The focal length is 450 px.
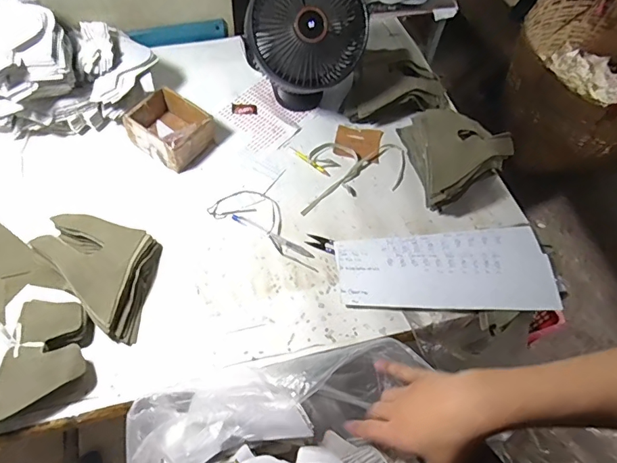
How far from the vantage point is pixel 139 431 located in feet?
1.540

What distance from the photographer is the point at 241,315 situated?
0.657 metres

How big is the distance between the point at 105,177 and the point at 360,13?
516mm

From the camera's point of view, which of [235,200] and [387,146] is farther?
[387,146]

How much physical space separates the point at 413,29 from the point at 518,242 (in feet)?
5.446

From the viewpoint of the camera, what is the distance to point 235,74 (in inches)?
36.41

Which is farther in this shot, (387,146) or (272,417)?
(387,146)

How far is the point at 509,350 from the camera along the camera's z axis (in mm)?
967

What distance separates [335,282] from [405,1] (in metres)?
1.144

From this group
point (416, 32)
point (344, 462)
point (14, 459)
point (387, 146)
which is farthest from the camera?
point (416, 32)

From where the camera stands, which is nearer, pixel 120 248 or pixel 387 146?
pixel 120 248

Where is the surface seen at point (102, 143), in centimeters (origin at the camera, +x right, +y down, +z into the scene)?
(-38.4, -16.4, 82.0)

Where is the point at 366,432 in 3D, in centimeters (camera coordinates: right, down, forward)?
(6.2, 21.7, 49.5)

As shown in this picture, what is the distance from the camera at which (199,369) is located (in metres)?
0.612

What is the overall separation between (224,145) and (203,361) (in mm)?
396

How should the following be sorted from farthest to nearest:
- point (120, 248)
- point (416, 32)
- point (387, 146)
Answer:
point (416, 32) > point (387, 146) > point (120, 248)

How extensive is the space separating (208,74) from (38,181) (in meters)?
0.391

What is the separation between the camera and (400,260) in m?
0.708

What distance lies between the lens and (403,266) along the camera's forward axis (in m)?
0.704

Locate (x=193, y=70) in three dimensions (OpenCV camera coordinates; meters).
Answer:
(-0.238, -0.334, 0.924)

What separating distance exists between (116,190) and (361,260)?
43.7 cm

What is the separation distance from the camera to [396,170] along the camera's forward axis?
824mm

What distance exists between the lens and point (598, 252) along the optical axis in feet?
5.908
